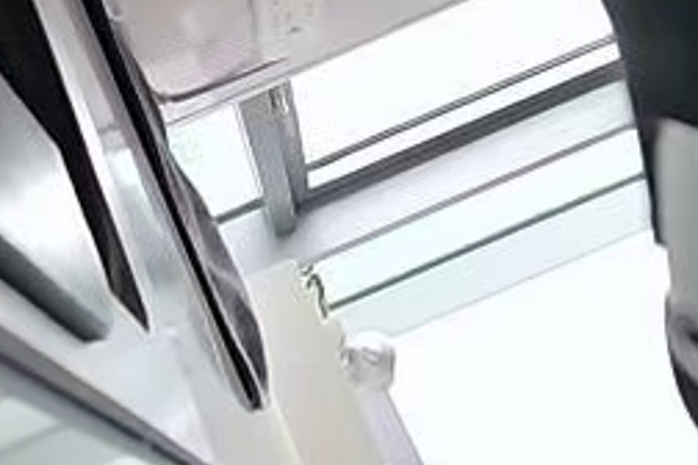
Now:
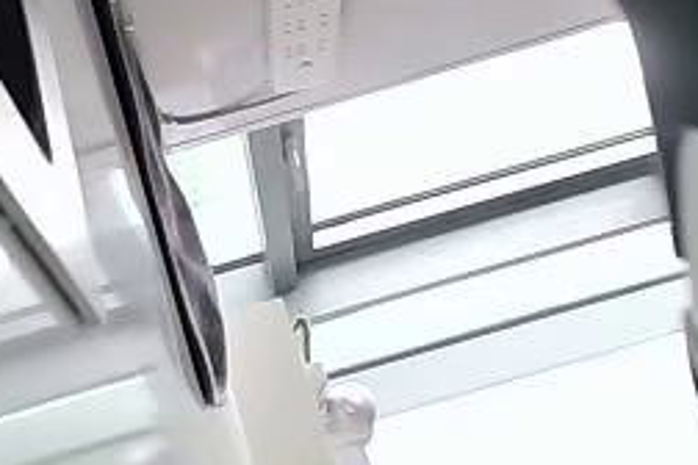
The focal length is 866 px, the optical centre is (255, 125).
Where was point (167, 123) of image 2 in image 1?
[163, 104]
